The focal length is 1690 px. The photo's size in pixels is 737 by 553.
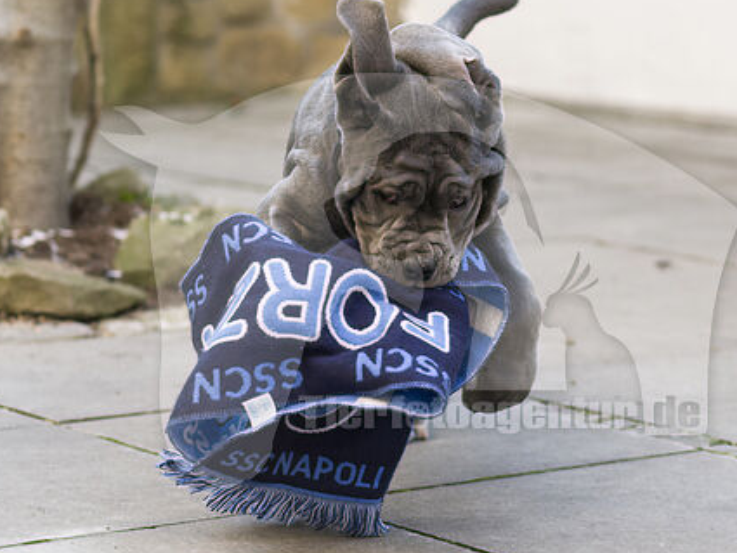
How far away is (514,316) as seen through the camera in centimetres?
486

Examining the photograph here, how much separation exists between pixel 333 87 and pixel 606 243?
14.1 feet

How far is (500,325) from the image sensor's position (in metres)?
4.62

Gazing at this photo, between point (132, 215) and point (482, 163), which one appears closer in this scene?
point (482, 163)

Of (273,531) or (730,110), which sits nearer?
(273,531)

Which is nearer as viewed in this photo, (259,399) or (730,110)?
(259,399)

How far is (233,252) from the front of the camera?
4.47 m

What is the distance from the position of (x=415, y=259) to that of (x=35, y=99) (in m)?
3.70

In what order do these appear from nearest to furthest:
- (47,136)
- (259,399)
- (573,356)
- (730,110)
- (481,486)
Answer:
(259,399) → (481,486) → (573,356) → (47,136) → (730,110)

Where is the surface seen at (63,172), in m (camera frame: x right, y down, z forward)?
(-1.38, -0.47, 7.74)

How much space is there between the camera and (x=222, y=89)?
44.8ft

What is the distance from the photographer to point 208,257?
4578 millimetres

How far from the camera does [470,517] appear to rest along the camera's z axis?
15.2ft

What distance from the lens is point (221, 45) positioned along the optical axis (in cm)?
1364

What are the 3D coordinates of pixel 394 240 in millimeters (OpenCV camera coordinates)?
(66, -92, 4280)

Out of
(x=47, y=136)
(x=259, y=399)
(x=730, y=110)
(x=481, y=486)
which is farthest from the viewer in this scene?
(x=730, y=110)

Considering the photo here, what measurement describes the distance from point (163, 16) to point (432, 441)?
8637 mm

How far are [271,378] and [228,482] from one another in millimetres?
356

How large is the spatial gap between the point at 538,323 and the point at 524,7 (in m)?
8.94

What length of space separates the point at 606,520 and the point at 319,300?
40.5 inches

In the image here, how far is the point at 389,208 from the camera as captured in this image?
4279 millimetres

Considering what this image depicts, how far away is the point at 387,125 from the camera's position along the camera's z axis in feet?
13.8

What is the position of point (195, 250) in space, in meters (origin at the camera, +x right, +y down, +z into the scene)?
(-0.69, -0.10, 6.79)
